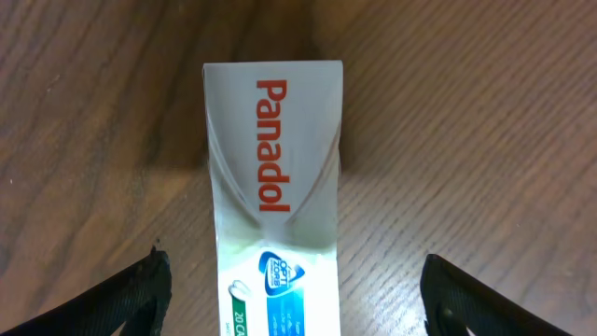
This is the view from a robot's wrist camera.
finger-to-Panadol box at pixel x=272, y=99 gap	0.060m
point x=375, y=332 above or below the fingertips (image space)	below
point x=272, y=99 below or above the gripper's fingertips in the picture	above
